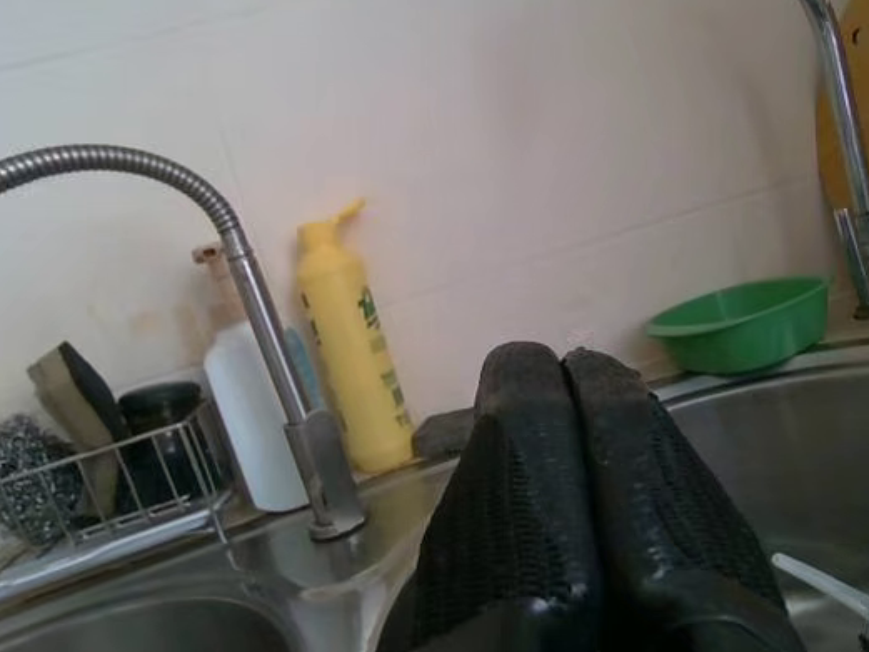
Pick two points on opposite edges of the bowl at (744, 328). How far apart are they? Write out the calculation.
True size ≈ 12.1 cm
Opposite edges: (664, 348), (826, 308)
Size in pixels = √((826 − 664)² + (348 − 308)²) = 167 px
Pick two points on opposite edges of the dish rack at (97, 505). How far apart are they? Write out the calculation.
True size ≈ 7.1 cm
Opposite edges: (83, 452), (113, 560)
Size in pixels = √((113 − 83)² + (560 − 452)²) = 112 px
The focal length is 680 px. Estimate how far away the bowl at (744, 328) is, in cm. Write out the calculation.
Distance = focal length × true size ÷ size in pixels = 680 × 12.1 ÷ 167 = 49.3 cm
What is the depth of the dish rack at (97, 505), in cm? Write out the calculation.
Distance = focal length × true size ÷ size in pixels = 680 × 7.1 ÷ 112 = 43.1 cm
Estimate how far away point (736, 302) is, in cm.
58.7
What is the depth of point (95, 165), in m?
0.35
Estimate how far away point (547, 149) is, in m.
0.56
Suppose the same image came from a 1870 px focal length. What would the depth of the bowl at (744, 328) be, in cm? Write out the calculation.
Distance = focal length × true size ÷ size in pixels = 1870 × 12.1 ÷ 167 = 135.5 cm
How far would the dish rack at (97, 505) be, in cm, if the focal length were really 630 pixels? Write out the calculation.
Distance = focal length × true size ÷ size in pixels = 630 × 7.1 ÷ 112 = 39.9 cm
